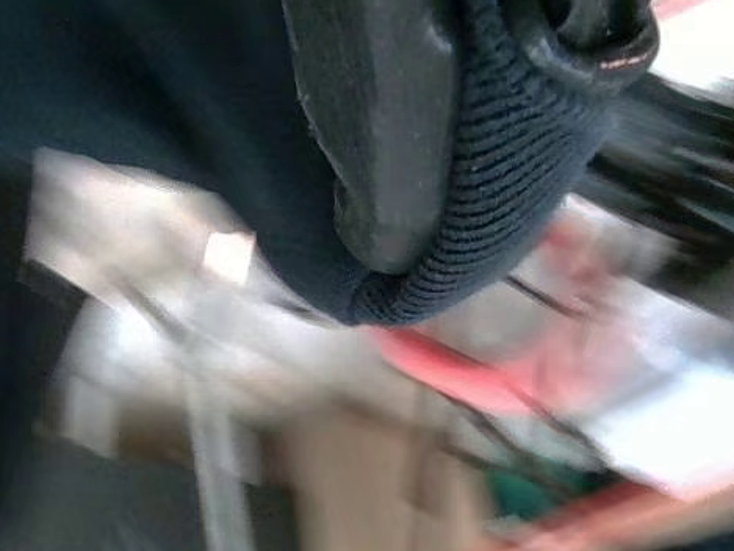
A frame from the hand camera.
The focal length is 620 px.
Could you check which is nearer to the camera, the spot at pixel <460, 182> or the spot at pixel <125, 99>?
the spot at pixel <460, 182>
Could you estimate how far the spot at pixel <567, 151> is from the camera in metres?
0.066 m
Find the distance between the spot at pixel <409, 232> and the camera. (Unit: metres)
0.075 m
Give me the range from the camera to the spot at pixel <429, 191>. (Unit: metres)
0.068 m
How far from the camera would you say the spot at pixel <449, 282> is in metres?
0.079 m
